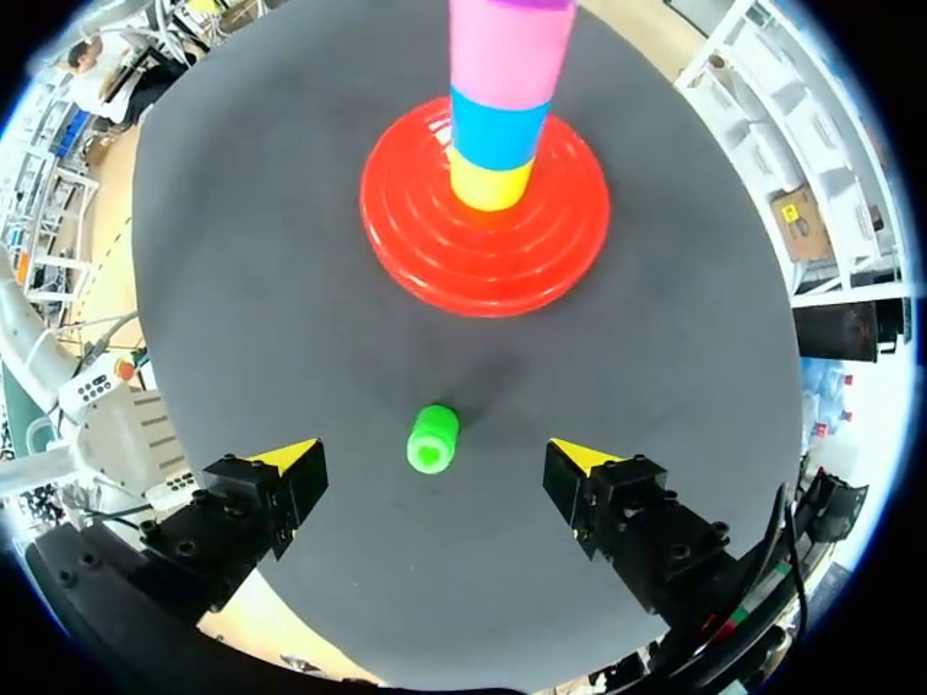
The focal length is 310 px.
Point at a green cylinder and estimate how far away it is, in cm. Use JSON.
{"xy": [429, 449], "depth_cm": 14.6}
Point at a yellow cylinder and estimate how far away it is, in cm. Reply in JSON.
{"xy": [484, 188], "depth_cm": 15.0}
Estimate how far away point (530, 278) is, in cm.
17.2
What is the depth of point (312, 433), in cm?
20.4
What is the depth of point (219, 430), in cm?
21.2
